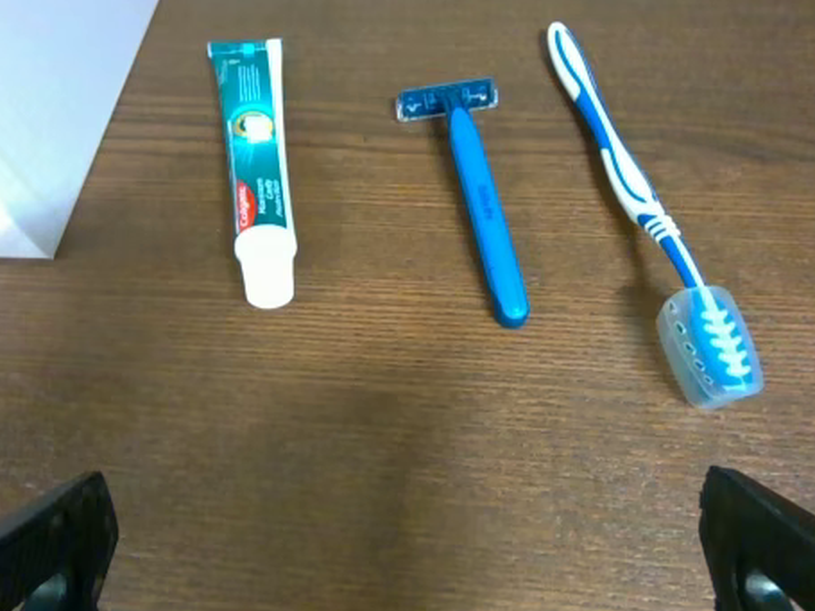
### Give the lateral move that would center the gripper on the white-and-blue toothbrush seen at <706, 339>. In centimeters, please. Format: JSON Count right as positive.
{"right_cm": 9.4}

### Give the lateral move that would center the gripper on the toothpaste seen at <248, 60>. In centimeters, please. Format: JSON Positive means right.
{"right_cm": -6.7}

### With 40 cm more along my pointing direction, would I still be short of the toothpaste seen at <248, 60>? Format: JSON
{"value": false}

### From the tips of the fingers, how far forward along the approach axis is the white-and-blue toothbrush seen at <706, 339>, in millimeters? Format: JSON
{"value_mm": 81}

